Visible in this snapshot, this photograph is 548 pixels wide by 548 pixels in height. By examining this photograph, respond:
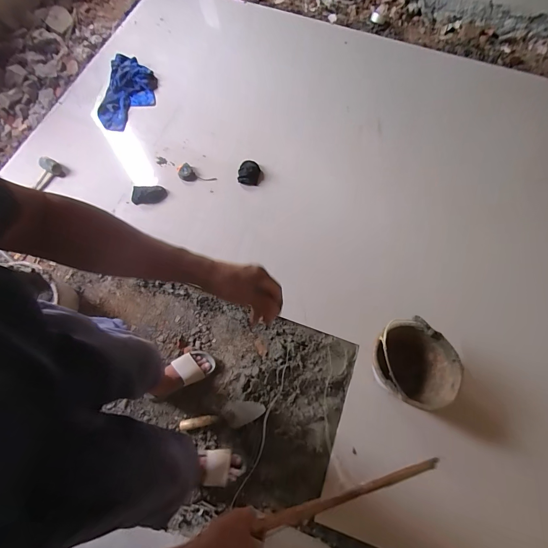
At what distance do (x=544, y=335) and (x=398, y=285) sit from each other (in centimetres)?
70.9

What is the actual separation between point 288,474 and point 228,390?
13.67 inches

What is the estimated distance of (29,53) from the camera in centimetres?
168.4

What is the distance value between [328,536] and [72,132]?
206.5 centimetres

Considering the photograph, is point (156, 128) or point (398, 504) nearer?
point (398, 504)

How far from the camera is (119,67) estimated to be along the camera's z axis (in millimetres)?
1635

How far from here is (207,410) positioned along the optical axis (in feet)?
3.726

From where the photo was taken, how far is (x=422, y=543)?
1031mm

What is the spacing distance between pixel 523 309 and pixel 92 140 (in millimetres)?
2431

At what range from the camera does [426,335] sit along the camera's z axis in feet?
3.484

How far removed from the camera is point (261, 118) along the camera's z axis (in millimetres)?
1792

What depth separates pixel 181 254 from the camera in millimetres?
421

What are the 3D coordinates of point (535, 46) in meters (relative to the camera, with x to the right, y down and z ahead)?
(1.537, -1.338, 1.839)

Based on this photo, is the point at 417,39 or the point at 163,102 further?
the point at 417,39

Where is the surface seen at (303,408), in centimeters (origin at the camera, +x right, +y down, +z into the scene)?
(10.6, 49.1, 113.9)

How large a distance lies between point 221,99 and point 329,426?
1773mm

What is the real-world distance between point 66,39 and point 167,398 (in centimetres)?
204.2

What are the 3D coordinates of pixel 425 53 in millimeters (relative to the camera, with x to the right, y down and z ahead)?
(897, -1301, 1850)

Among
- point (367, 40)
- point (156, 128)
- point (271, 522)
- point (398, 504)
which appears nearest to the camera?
point (271, 522)

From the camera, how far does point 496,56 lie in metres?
1.795

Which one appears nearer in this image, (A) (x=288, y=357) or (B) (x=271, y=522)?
(B) (x=271, y=522)

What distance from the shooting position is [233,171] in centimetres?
146.4

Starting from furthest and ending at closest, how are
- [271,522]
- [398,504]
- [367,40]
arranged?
[367,40], [398,504], [271,522]
